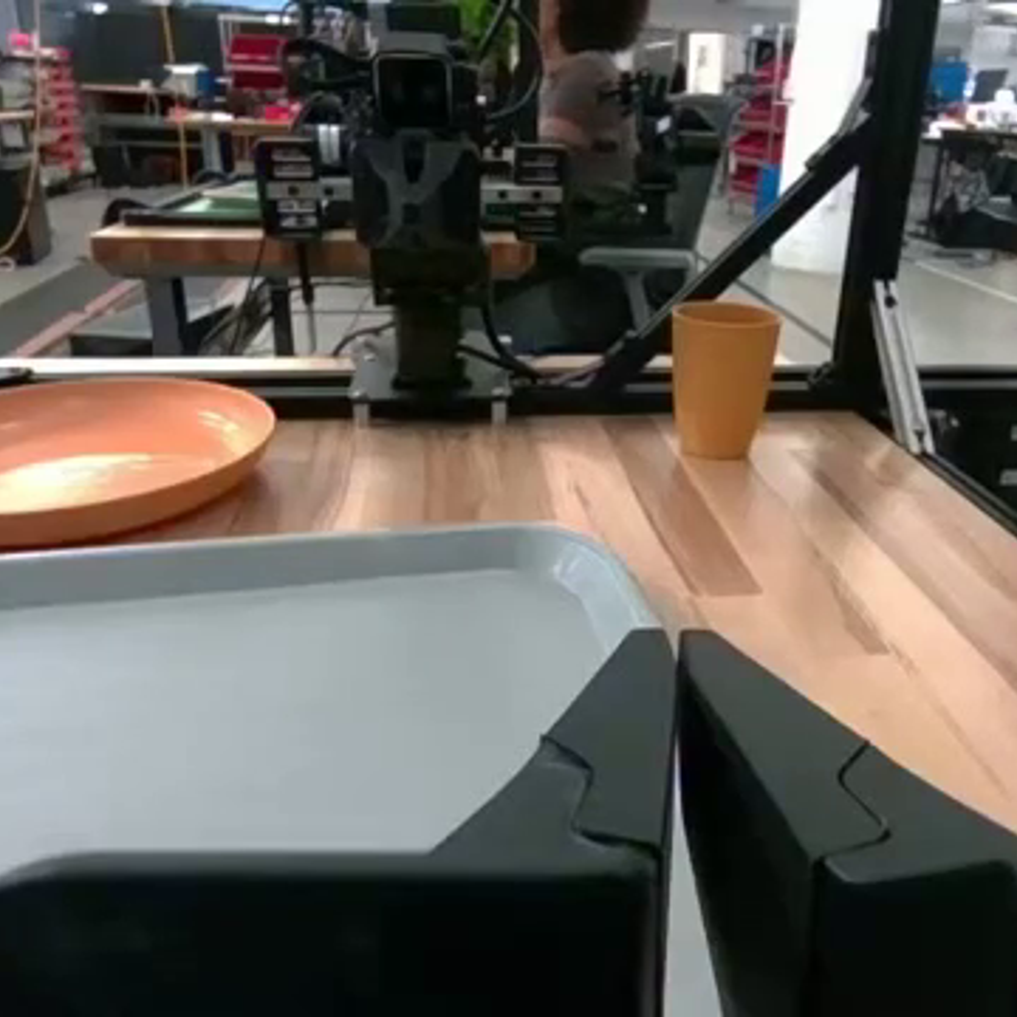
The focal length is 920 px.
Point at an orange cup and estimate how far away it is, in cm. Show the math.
Pixel: (727, 334)
Edges: (727, 303), (727, 459)
Size in pixels = 459 − 303 = 156 px
Real size ≈ 11.6 cm
Depth = focal length × real size / size in pixels = 920 × 11.6 / 156 = 68.4 cm
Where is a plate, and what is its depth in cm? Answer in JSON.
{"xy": [43, 464], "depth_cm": 61.4}
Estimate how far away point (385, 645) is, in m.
0.432
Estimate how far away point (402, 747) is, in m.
0.367
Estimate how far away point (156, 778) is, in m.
0.344
